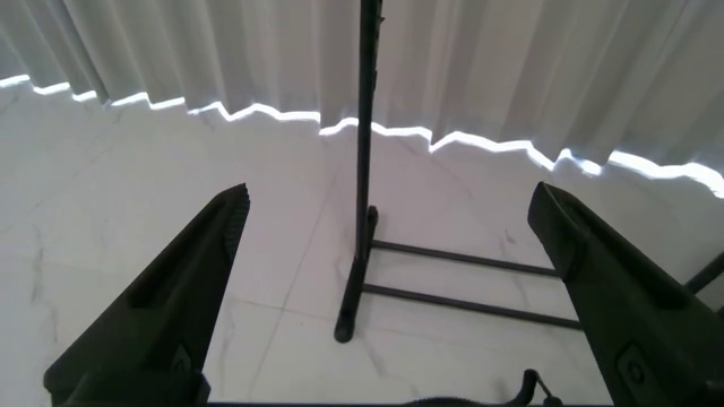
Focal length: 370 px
What's the camera depth reading for the spot at (571, 184)?
(A) 837 mm
(B) 1194 mm
(C) 1702 mm

B

From the spot at (287, 361), how far is the spot at (420, 348)?
(A) 285 mm
(B) 619 mm
(C) 132 mm
(D) 61 mm

A

Does the camera see the spot at (16, 253) from a shorter distance than the spot at (561, 76)?
(A) No
(B) Yes

B

how far is the spot at (622, 126) from the spot at (16, 253) in real life
(A) 1201 mm
(B) 1822 mm

B

Depth of the spot at (420, 348) from the viewer?
(A) 794 mm
(B) 450 mm

A

How much further from the camera does the spot at (622, 126) appear to be than the spot at (287, 361)?
(A) 613 mm
(B) 421 mm

B

How far are the spot at (622, 77) and the spot at (561, 76) from each other?
(A) 170 mm
(B) 106 mm

A

